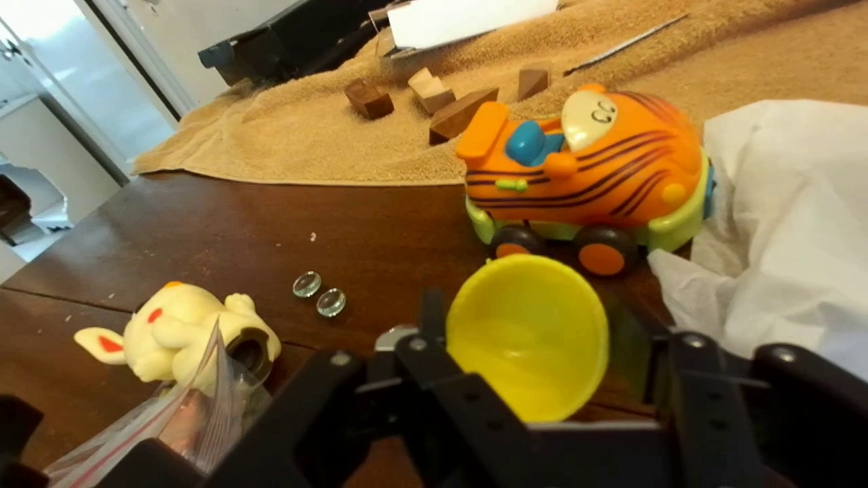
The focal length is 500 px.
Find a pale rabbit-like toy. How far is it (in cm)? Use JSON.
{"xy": [161, 344], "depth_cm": 24.9}
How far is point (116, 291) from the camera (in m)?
0.43
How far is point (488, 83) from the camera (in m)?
0.43
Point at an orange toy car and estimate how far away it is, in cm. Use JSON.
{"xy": [592, 178], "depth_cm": 22.3}
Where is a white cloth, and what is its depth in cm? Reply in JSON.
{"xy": [770, 285], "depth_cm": 15.1}
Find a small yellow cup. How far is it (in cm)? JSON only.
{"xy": [525, 319], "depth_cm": 17.0}
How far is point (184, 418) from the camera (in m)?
0.19
